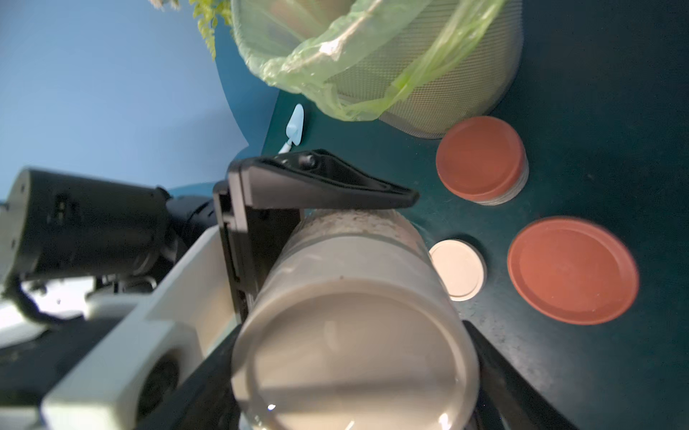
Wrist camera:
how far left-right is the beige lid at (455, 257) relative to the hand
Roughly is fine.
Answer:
Right 6 inches.
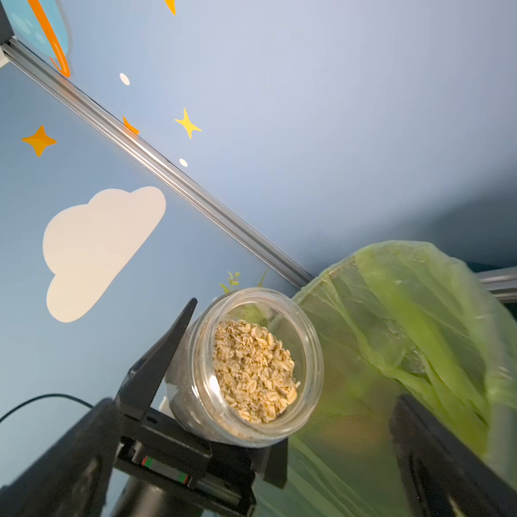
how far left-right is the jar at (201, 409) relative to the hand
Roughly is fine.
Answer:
Left 1 inch.
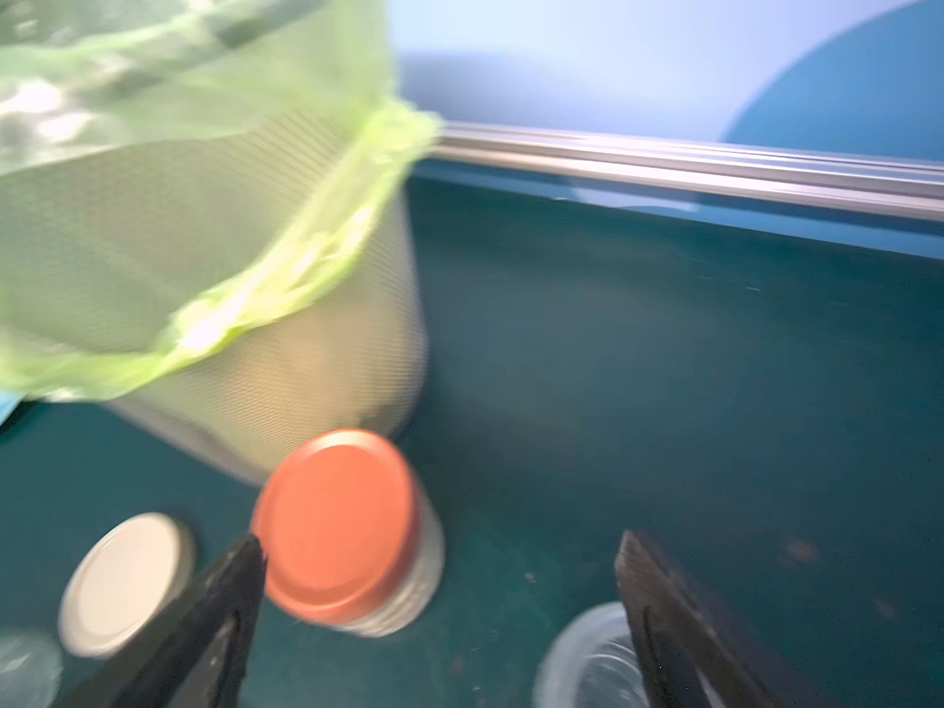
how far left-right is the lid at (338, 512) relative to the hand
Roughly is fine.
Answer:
Left 2 inches.
